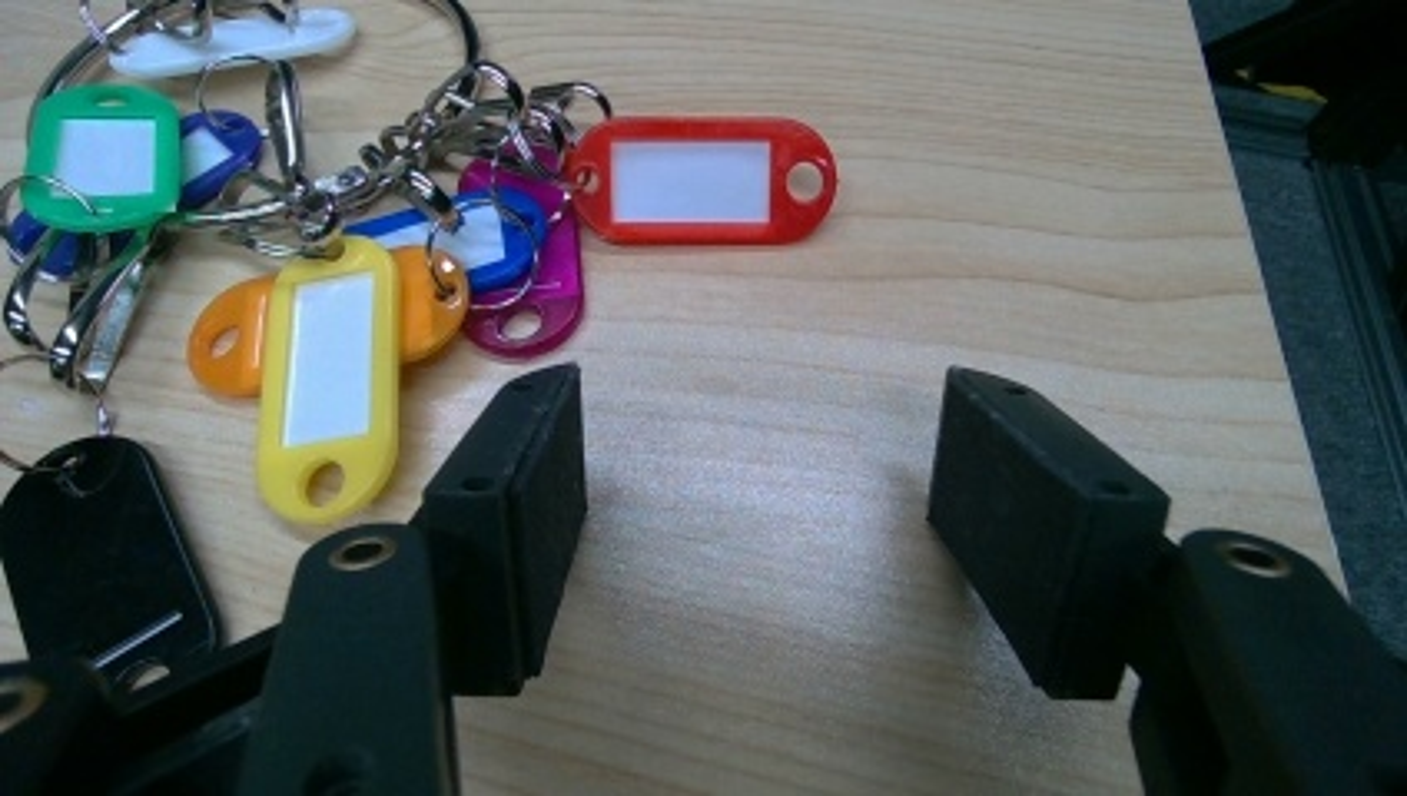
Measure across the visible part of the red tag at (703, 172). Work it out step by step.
Physical span ≈ 2.1 cm
Endpoints: (703, 117), (703, 240)
Apparent span = 240 − 117 = 123 px
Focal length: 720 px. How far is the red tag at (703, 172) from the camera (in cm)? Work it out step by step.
Depth = focal length × physical span / apparent span = 720 × 2.1 / 123 = 12.3 cm
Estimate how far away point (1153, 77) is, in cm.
15.8
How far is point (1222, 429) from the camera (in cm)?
11.8
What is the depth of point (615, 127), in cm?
12.8
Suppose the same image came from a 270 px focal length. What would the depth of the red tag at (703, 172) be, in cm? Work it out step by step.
Depth = focal length × physical span / apparent span = 270 × 2.1 / 123 = 4.6 cm
